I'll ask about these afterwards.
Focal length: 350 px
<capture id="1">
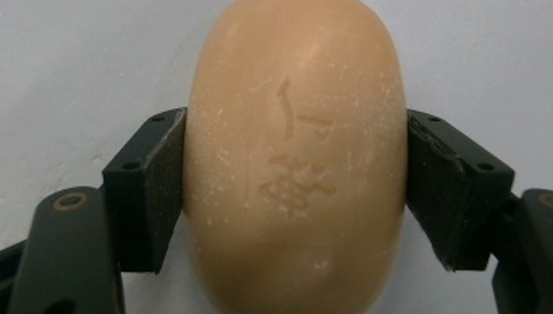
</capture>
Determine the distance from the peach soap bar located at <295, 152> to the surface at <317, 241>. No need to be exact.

2 cm

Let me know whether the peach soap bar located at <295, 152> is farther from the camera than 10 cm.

no

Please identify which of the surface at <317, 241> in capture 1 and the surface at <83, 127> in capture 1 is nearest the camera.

the surface at <317, 241> in capture 1

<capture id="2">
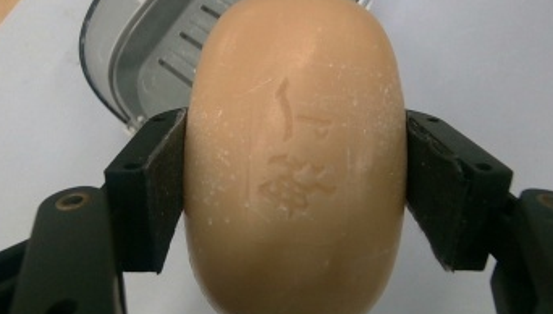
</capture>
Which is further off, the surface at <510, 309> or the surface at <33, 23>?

the surface at <33, 23>

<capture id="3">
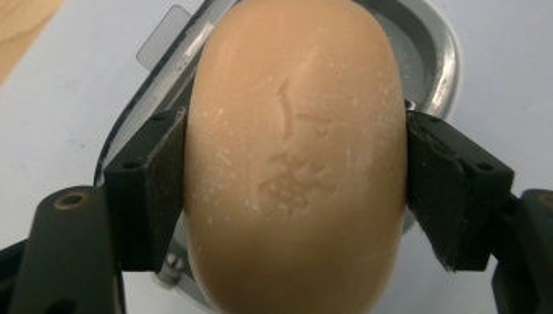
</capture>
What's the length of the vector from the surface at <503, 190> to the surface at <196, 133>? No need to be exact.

7 cm

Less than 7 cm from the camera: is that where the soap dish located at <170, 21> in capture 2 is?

no

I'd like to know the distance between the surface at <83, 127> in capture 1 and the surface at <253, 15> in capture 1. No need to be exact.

6 cm

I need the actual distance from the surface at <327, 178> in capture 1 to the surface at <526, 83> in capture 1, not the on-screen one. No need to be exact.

9 cm

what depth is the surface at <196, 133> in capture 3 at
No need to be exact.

8 cm

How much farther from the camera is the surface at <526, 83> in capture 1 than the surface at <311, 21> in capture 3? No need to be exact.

3 cm

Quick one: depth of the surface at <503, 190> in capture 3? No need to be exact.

7 cm

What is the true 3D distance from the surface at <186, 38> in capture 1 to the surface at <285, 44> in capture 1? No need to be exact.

5 cm

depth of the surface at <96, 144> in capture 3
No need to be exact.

17 cm

